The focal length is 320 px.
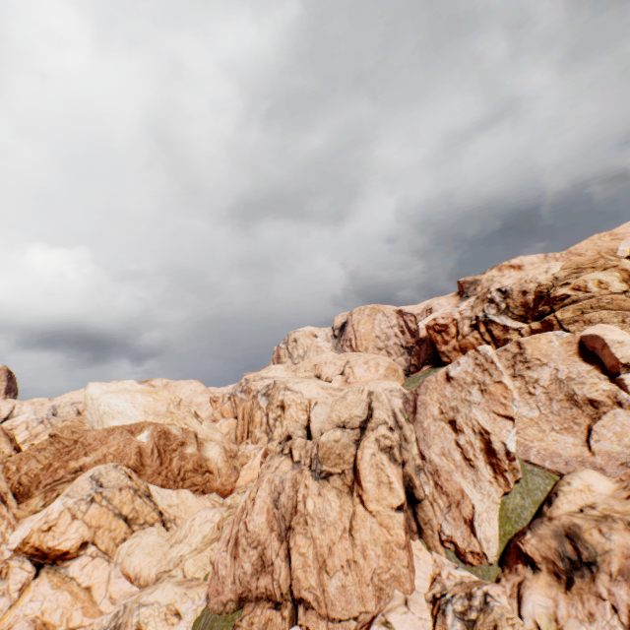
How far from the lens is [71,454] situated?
114ft

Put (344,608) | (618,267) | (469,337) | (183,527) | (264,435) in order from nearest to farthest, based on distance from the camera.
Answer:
(344,608) → (618,267) → (183,527) → (264,435) → (469,337)

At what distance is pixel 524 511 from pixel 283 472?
36.1ft

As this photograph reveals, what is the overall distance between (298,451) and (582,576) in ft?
41.0

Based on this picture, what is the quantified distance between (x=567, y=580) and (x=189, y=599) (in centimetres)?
1859

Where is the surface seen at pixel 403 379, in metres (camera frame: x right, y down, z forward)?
(21.31, 15.59, 76.19)

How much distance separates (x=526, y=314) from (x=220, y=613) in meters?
63.8

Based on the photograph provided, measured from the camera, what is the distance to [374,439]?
596 inches

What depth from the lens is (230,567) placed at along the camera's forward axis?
16.2 m

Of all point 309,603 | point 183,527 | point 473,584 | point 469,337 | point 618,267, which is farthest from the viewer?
point 469,337

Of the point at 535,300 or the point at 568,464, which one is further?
the point at 535,300

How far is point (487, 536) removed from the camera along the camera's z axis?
12023 millimetres

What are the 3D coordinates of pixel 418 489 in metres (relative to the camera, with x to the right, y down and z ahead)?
(4.71, 7.93, 14.30)

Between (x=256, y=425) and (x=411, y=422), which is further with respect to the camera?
(x=256, y=425)

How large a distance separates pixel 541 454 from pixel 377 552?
800 centimetres

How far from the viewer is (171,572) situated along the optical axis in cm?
2220

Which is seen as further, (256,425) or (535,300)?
(256,425)

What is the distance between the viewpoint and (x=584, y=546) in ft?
31.5

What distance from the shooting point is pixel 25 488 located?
31.2 m

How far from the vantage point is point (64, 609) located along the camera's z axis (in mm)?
22141

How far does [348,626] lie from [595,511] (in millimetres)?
9661

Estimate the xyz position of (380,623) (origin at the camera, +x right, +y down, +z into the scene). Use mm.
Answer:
(2229, 10509, 10727)

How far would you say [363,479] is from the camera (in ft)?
46.7
